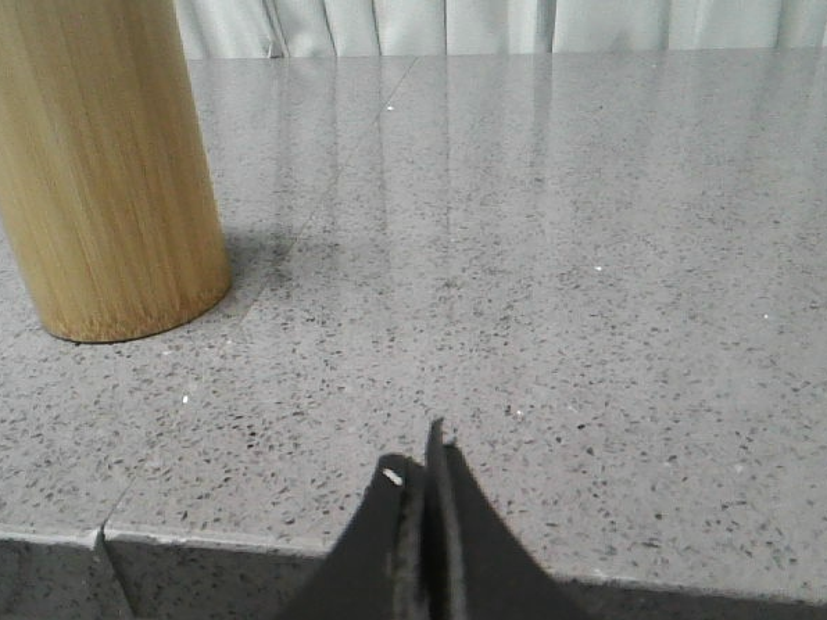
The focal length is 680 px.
Counting only the direction the gripper points, the bamboo cylinder is ahead of the jaw tips by 139 millimeters.
The planar move that aligns the end effector with the bamboo cylinder is 112 millimeters to the left and 51 millimeters up.
